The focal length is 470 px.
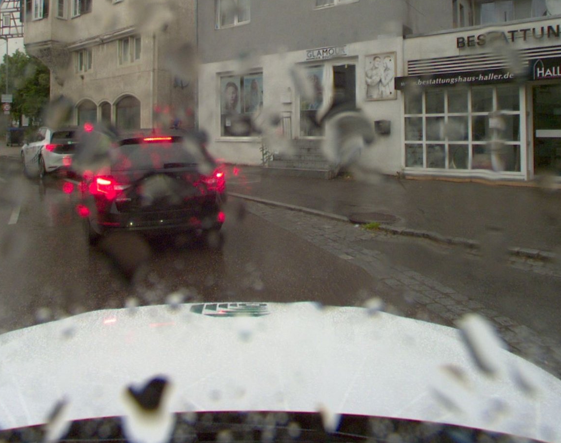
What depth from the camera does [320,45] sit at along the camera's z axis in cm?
1368

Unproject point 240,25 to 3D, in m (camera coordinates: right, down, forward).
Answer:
(-1.37, -6.63, 15.41)

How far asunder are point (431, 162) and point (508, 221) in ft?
18.3

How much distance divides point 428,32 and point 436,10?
1424 mm

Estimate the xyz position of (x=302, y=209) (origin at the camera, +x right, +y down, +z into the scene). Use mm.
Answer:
(340, -218, 8251)

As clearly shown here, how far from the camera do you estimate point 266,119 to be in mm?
15164

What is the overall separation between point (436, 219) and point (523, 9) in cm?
1620

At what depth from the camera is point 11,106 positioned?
33.9 meters

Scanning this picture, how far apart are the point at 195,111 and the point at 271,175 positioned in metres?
9.00

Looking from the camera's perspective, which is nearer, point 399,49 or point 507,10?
point 399,49

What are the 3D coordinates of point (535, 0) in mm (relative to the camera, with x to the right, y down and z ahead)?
(10232, -8781, 19153)

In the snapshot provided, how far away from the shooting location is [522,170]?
36.4 feet

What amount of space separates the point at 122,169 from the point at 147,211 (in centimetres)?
57

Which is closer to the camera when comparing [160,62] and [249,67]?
[249,67]

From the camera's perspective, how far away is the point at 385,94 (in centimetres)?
1284

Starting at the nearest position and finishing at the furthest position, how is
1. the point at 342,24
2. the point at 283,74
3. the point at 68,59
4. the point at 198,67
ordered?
the point at 342,24 → the point at 283,74 → the point at 198,67 → the point at 68,59

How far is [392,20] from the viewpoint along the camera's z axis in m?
12.4

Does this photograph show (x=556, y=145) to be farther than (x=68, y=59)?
No

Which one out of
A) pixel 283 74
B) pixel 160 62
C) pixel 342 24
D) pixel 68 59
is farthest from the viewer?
pixel 68 59

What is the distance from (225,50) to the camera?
619 inches

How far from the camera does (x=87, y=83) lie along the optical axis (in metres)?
21.6

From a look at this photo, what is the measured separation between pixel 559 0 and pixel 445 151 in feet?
35.6

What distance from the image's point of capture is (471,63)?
1168cm
